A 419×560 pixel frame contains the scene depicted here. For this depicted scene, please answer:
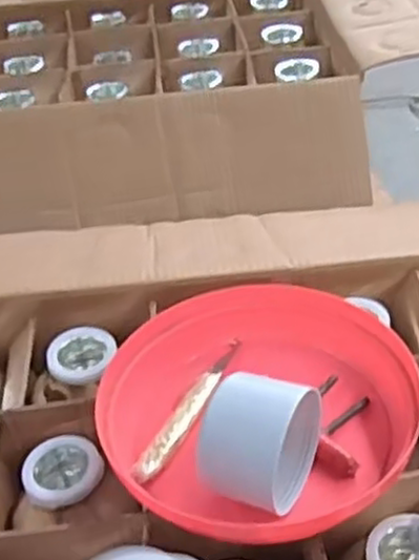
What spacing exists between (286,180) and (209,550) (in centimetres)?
53.7

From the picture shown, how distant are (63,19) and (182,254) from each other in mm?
605

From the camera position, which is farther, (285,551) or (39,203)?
(39,203)

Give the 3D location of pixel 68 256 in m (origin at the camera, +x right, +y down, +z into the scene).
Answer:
(-0.135, -0.020, 0.765)

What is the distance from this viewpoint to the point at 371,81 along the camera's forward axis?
6.507ft

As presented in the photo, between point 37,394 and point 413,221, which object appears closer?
point 37,394

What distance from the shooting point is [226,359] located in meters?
0.62

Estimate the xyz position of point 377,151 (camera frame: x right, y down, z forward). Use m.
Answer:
(0.393, -0.294, 1.813)

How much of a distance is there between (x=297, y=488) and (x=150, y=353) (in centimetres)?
15.5

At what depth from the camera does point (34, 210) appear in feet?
3.02

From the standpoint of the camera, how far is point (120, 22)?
118.0cm

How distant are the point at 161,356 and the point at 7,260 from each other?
25.7 centimetres

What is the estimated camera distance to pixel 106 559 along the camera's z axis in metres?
0.31

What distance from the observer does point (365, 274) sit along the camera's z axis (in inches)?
27.91

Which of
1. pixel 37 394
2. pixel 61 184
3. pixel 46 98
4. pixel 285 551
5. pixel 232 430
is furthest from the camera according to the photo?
pixel 46 98

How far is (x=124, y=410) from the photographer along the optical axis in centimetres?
56.1

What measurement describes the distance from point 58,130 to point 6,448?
0.42 m

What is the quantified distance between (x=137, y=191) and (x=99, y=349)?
31.0 centimetres

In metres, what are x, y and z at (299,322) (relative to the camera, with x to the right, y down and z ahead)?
(0.072, 0.034, 0.604)

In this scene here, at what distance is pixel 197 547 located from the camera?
1.681 ft

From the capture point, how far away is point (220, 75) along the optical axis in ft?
3.31

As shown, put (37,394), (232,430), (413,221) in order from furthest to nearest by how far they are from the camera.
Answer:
(413,221)
(37,394)
(232,430)

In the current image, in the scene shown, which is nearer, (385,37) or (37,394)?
(37,394)
